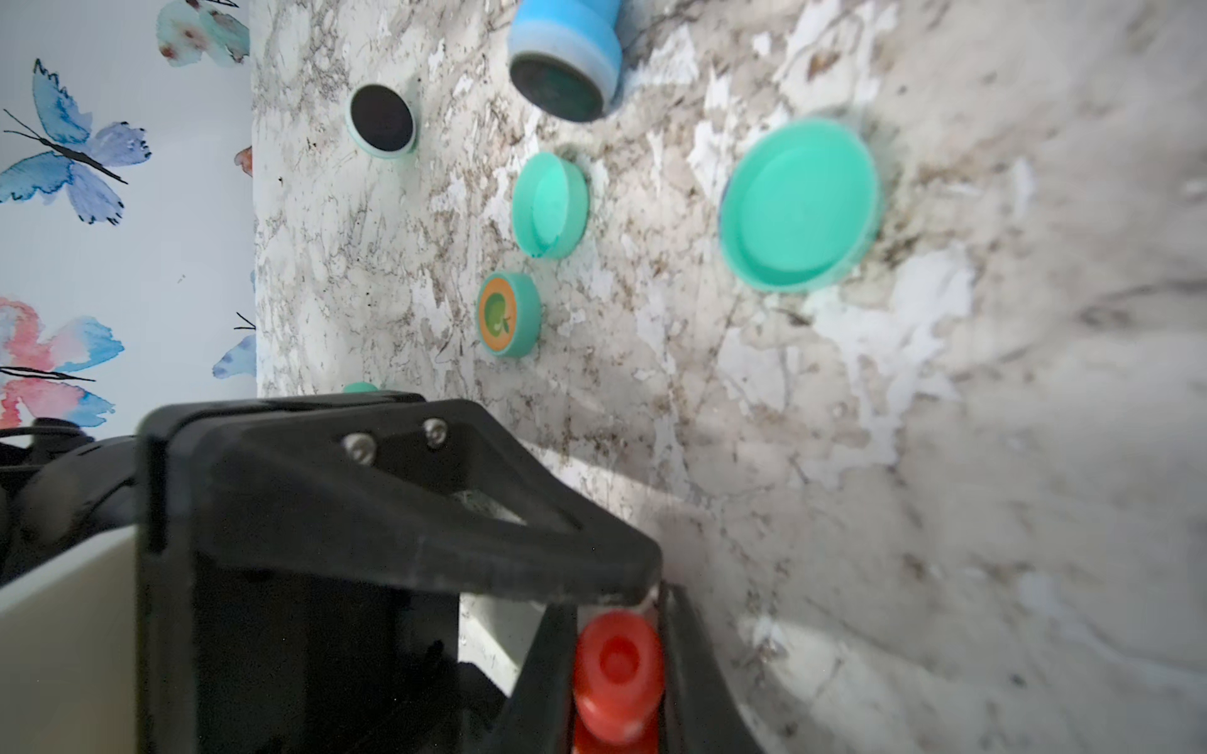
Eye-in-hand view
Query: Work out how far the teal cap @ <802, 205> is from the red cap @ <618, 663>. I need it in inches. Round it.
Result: 3 in.
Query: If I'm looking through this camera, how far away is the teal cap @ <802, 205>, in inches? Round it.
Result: 3 in.
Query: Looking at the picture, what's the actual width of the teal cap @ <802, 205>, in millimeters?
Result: 26 mm.
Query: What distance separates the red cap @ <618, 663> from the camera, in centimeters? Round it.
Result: 7 cm.
